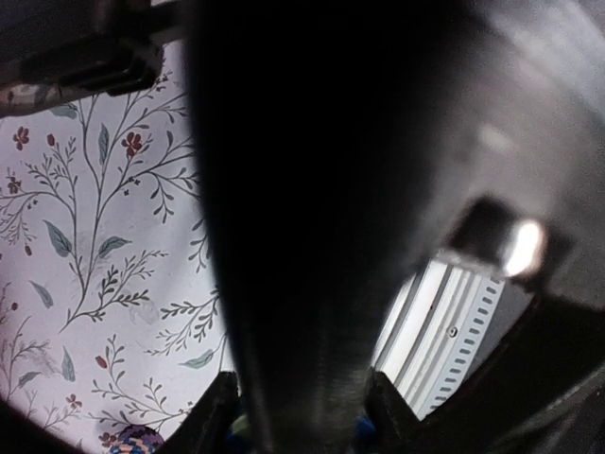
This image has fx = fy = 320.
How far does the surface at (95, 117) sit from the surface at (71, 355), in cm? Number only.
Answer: 17.8
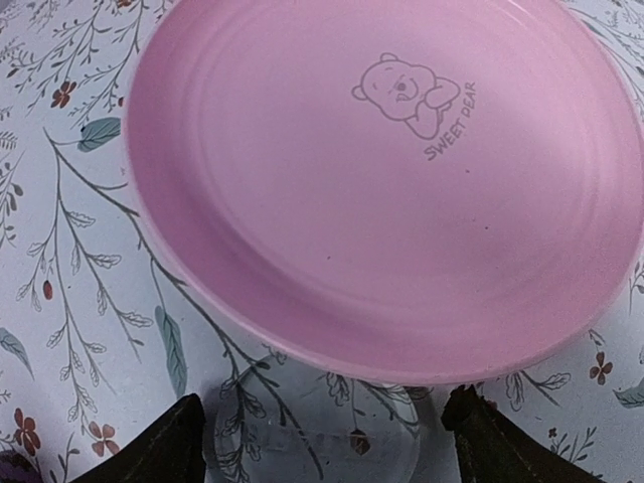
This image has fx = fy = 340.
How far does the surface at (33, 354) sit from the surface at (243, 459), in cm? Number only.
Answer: 9.5
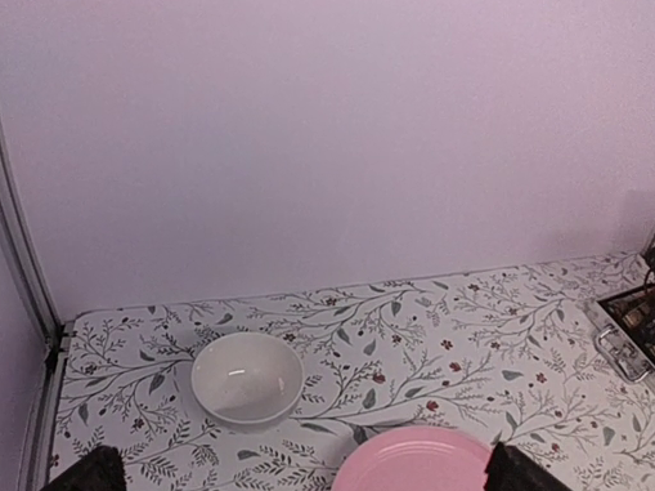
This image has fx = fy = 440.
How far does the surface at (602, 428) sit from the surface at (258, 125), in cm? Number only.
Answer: 57.0
